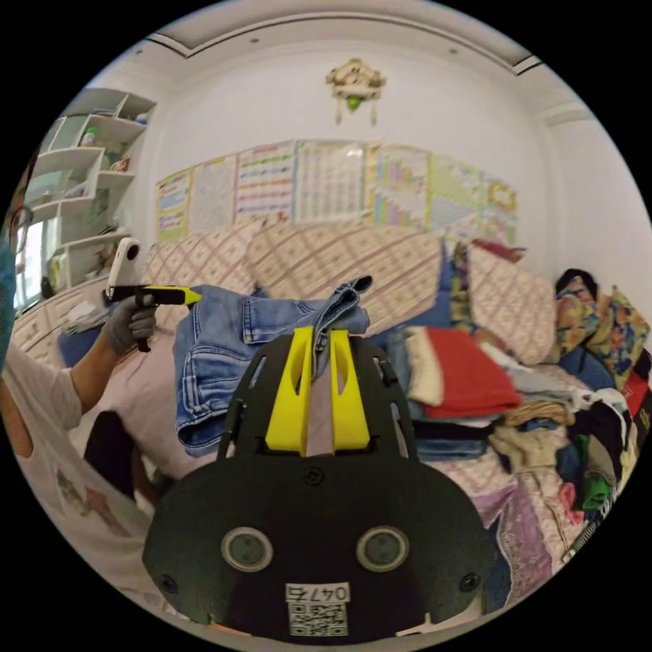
- the spot at (220, 487) depth: 3.8 cm
- the spot at (163, 399) depth: 47.5 cm
- the spot at (178, 248) depth: 87.2 cm
- the spot at (357, 265) depth: 78.8 cm
- the spot at (447, 379) depth: 34.7 cm
